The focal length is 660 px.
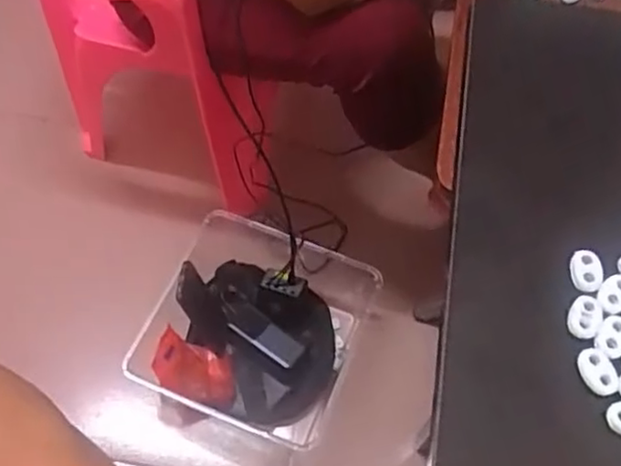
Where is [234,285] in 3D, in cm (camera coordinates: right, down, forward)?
(-13.2, 9.1, 114.1)

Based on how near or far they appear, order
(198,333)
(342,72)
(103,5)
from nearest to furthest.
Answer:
(342,72), (103,5), (198,333)

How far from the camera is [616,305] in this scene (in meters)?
0.330

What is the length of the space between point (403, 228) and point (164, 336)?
479 mm

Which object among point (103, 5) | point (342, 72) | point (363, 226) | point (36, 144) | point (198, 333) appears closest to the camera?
point (342, 72)

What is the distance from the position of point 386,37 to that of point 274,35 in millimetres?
144

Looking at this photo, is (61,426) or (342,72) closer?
(61,426)

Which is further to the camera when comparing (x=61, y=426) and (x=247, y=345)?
(x=247, y=345)

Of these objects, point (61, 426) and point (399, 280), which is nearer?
point (61, 426)

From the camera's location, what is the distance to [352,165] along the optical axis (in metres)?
1.133

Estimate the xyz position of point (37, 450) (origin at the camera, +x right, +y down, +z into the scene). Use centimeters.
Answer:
(-12.4, 9.9, 29.9)

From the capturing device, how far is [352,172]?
113.4 cm

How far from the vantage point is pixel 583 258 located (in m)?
0.342

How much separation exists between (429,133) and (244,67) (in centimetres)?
26.5

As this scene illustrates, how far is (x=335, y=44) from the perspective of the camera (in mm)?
763

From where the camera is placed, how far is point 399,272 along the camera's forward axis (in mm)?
1281

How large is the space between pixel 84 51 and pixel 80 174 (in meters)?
0.374

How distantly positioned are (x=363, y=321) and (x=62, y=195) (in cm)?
79.9

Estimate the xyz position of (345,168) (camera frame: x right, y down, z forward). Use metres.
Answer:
(0.060, -0.109, 1.122)

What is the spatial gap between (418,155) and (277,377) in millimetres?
437

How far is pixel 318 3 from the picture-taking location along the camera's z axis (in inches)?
30.32

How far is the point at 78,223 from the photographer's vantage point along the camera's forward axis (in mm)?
1513

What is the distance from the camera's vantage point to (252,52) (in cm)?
83.4
